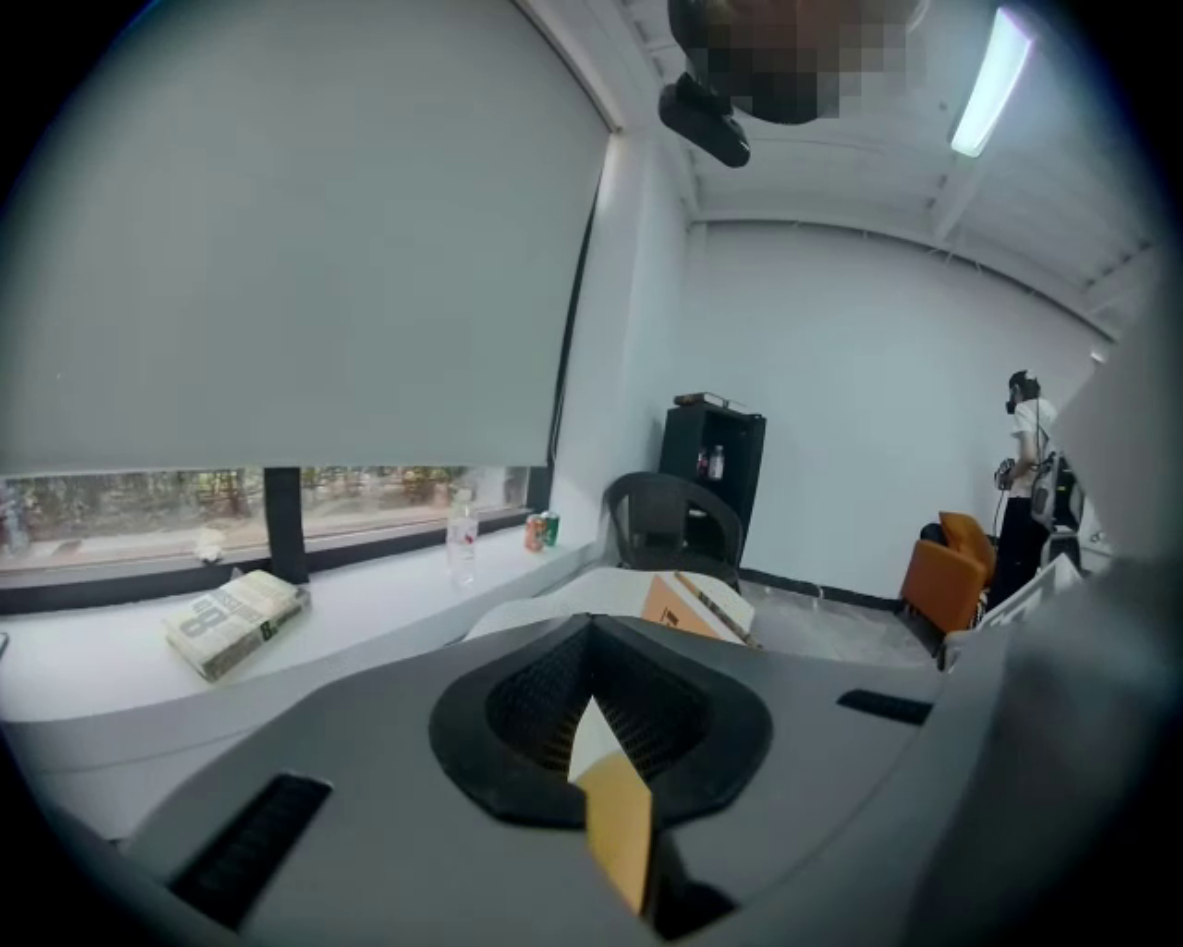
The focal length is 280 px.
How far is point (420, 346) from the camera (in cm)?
59.7
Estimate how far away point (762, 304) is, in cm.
168.5
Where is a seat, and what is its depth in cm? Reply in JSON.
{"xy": [651, 507], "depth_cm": 117.9}
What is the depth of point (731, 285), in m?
1.774
